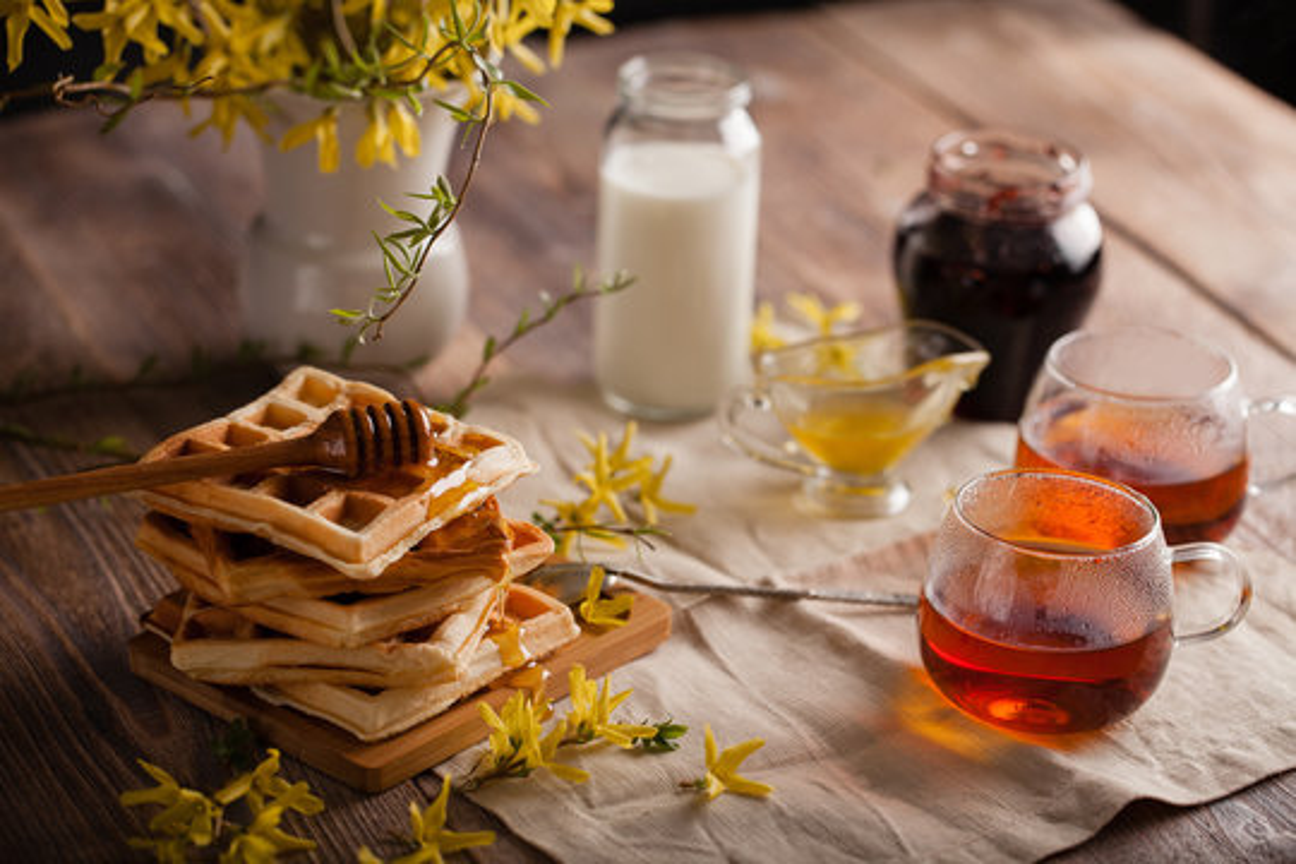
> Find the real distance, not the image one, between the glass milk bottle at [675, 236] and the glass creamer pitcher at [853, 411]. [centimetres]
11.9
> how far away is the waffle at [308, 577] from the camera in this shot
[centimetres]
94.1
> Estimate depth: the white ceramic vase at [344, 246]. [centimetres]
119.7
> Checking: how far is the glass creamer pitcher at [853, 411] from my camera right now? [centimetres]
112.9
> Let me know the depth of the glass milk bottle at [675, 236]. [centimetres]
118.5
> Tell me if the glass cup of tea at [1057, 601] is beyond 68 cm from the camera. Return a boolean.
true
> What's the camera depth reading for the surface at [735, 692]? [centimetres]
101.3
